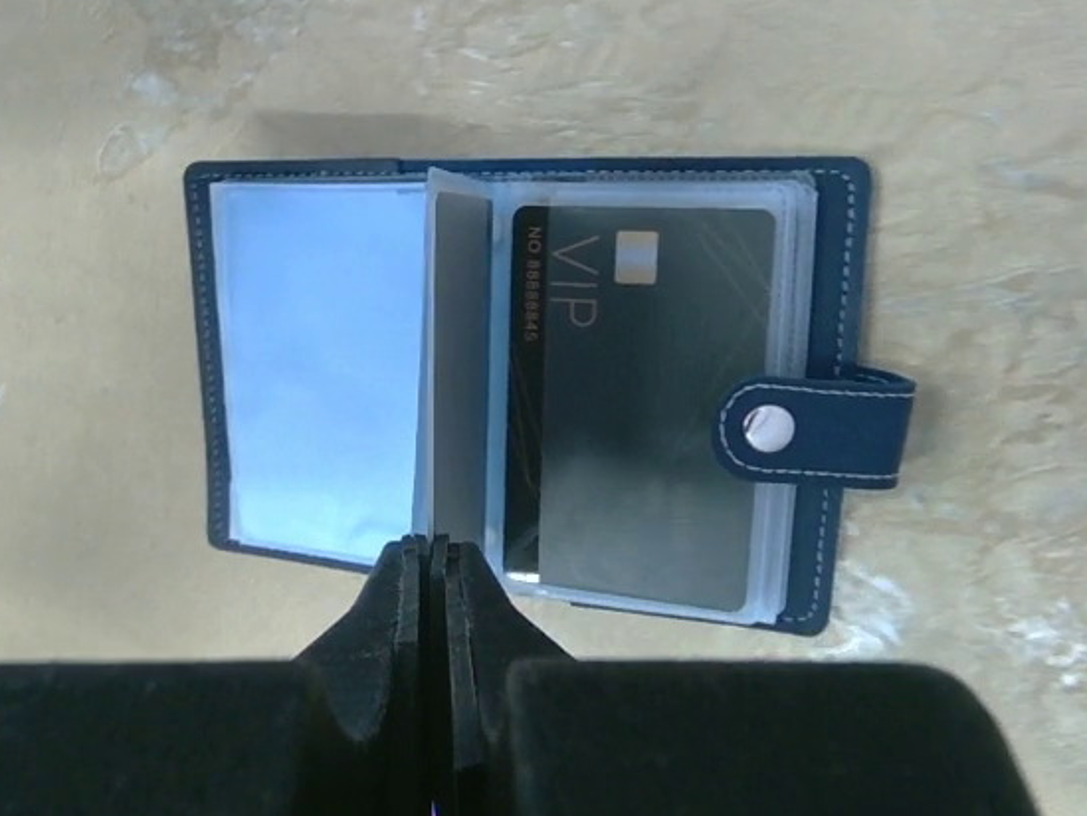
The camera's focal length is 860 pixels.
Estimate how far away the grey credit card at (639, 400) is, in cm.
19.1
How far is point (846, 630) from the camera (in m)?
0.191
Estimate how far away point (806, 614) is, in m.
0.185
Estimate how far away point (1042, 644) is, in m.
0.174
